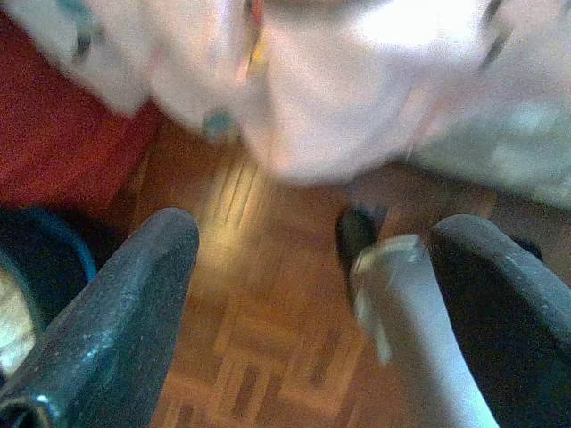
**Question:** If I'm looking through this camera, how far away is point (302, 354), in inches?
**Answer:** 27.5 in.

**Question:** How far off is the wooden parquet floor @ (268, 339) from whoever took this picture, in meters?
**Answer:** 0.696 m.

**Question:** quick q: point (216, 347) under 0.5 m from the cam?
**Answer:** No.

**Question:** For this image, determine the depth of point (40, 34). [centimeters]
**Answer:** 31.2 cm.

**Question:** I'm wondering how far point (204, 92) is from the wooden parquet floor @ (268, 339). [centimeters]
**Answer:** 51.5 cm.

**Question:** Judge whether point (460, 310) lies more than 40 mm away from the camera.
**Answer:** Yes.

